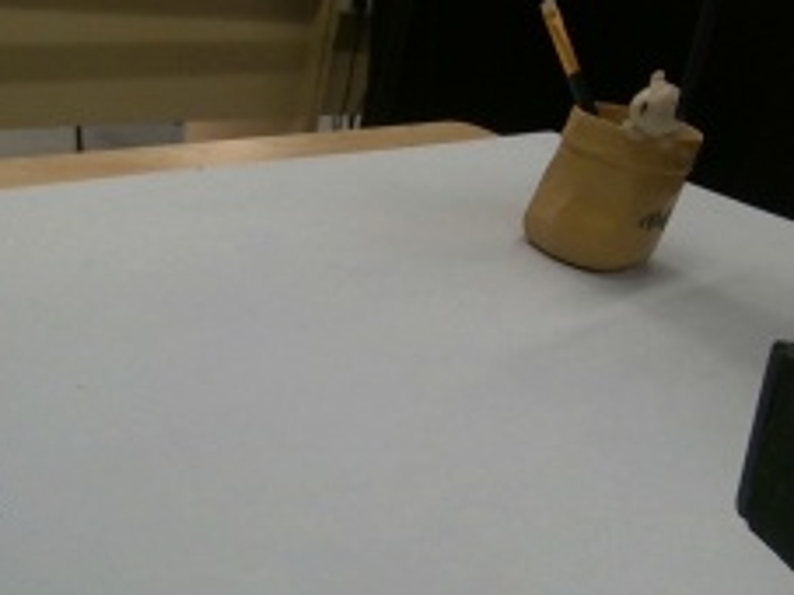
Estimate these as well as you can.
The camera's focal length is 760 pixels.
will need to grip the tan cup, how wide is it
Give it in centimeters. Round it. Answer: 7cm
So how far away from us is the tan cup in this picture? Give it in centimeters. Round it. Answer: 41cm
